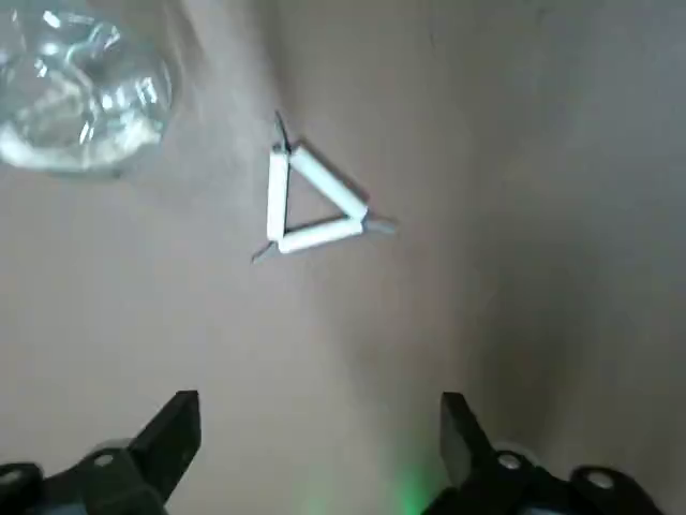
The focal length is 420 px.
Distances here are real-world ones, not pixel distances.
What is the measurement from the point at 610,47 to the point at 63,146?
261mm

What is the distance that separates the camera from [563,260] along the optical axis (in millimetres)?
289

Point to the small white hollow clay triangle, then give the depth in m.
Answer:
(312, 207), 0.263 m

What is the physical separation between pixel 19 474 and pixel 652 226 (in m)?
0.339

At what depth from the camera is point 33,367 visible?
0.344 m

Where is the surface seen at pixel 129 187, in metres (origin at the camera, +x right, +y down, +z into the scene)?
(-0.132, -0.047, 0.252)

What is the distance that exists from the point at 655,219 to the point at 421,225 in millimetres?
155

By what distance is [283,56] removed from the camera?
8.35 inches

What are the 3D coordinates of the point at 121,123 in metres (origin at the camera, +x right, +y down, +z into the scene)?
(-0.097, -0.061, 0.179)

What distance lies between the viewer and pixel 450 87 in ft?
0.728

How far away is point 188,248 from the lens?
278 millimetres

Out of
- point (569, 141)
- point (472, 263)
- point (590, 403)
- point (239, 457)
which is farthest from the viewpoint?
point (239, 457)

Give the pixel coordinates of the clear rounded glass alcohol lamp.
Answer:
[79,94]

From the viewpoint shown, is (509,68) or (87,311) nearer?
(509,68)

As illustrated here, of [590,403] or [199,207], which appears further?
[590,403]

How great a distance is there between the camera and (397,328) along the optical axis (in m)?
0.325

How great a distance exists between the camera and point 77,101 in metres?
0.180

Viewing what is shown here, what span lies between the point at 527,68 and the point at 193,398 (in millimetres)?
222

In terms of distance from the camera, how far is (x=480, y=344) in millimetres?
336
